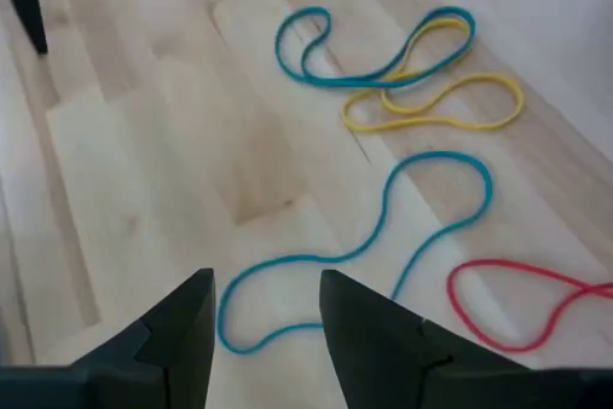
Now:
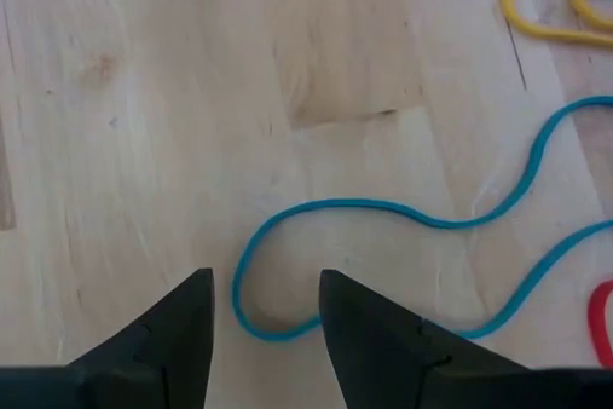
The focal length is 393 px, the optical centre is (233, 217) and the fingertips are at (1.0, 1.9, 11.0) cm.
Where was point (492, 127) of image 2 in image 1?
[355, 192]
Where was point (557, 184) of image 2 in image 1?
[405, 214]
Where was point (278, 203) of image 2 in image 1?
[235, 272]
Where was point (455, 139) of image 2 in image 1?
[332, 206]
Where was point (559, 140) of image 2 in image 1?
[399, 187]
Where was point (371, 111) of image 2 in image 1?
[278, 204]
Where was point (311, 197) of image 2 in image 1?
[253, 263]
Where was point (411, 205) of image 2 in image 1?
[314, 253]
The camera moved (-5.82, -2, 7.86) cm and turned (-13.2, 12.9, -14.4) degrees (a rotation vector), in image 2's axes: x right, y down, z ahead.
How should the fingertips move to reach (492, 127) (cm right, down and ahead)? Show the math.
In image 1: (355, 192)
Lens distortion: small
Corrected for the turn = (355, 192) rotated by (13.2, -12.9, 14.4) degrees = (279, 122)
Parallax in x = 279 − 492 = -213 px
Pixels from centre = 279 − 233 = 46 px
Depth = (focal length × move right − pixels from centre × move ahead) / parallax = (393 × (-5.82) − 46 × 7.86) / (-213) = (-2287.26 − 361.56) / (-213) = -2648.82 / (-213) = 12.4 cm
Right of the camera = (x − centre x) × depth / focal length = (492 − 233) × 12.4 / 393 = 8.2 cm
Down from the camera = (y − centre y) × depth / focal length = (127 − 217) × 12.4 / 393 = -2.8 cm
Offset = (right, down, depth) − fingertips = (8.2, -2.8, 12.4) − (1.0, 1.9, 11.0) = (7.2, -4.7, 1.4) cm
Between the fingers? no
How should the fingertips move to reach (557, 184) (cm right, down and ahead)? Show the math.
In image 1: (405, 214)
Lens distortion: small
Corrected for the turn = (405, 214) rotated by (13.2, -12.9, 14.4) degrees = (317, 156)
Parallax in x = 317 − 557 = -240 px
Pixels from centre = 317 − 233 = 84 px
Depth = (focal length × move right − pixels from centre × move ahead) / parallax = (393 × (-5.82) − 84 × 7.86) / (-240) = (-2287.26 − 660.24) / (-240) = -2947.5 / (-240) = 12.3 cm
Right of the camera ≈ 10.3 cm
Down from the camera ≈ -1.1 cm
Offset = (right, down, depth) − fingertips = (10.3, -1.1, 12.3) − (1.0, 1.9, 11.0) = (9.3, -3.0, 1.3) cm
Between the fingers? no
